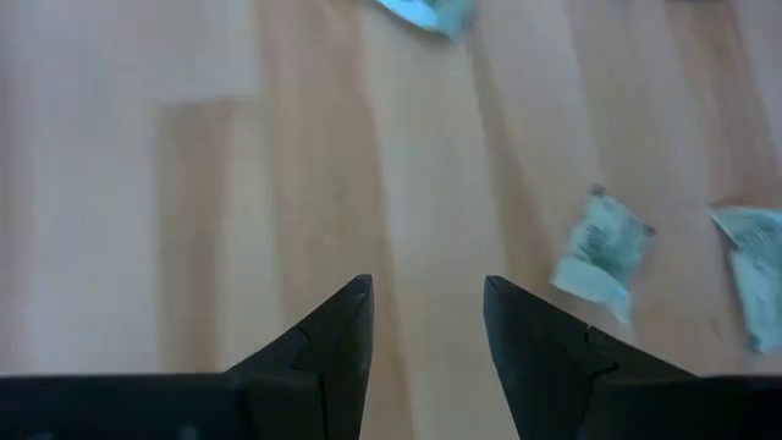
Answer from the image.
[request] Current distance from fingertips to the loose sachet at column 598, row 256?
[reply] Distance is 79 mm.
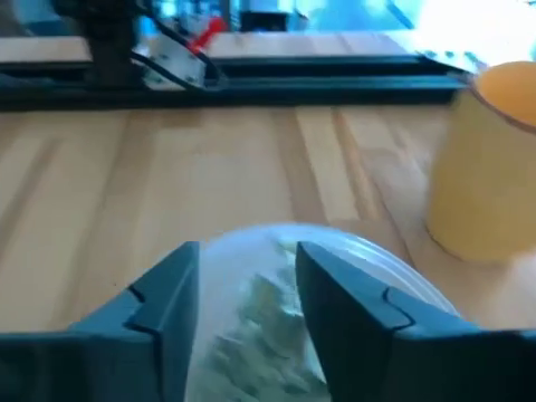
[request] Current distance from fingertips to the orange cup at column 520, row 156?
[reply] Distance is 145 mm.
